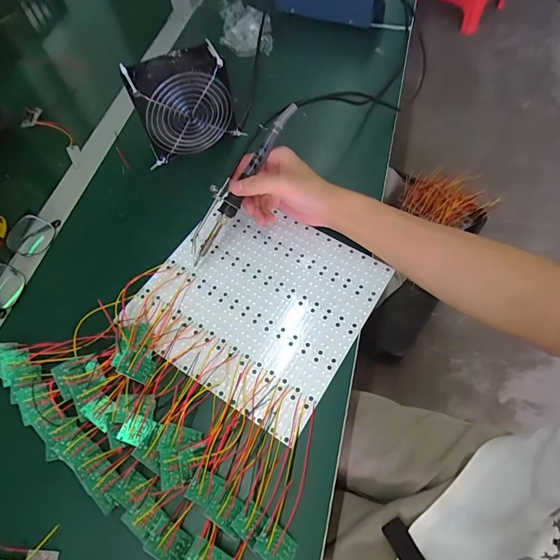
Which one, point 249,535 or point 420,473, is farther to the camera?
point 420,473

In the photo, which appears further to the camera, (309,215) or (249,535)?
(309,215)

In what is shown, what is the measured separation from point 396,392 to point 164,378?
0.84 m

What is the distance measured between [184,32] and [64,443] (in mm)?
742

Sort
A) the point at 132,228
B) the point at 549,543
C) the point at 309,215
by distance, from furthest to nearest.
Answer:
1. the point at 132,228
2. the point at 309,215
3. the point at 549,543

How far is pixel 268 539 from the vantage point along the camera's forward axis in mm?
308

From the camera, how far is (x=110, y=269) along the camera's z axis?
497 mm

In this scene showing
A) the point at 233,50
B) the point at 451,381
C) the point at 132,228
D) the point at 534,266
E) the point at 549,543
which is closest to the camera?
the point at 549,543

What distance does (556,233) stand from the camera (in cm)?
138.7

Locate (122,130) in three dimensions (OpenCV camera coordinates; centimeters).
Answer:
(-23.8, -22.6, 55.4)

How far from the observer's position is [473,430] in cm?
47.5

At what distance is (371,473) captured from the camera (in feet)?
1.50

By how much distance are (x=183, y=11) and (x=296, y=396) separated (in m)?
0.72

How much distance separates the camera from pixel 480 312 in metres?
0.39

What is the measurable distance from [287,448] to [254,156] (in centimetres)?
31.2

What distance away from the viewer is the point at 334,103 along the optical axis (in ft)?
1.57

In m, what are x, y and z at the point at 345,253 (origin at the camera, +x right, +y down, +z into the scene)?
(0.080, -0.033, 0.448)

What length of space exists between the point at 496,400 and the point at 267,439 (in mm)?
993

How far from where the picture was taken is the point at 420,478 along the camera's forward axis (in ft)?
1.43

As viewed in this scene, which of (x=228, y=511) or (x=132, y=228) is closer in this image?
(x=228, y=511)

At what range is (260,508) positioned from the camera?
330 millimetres

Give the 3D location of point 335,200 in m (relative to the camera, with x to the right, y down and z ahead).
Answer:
(0.062, -0.089, 0.415)

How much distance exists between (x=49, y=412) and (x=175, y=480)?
142mm
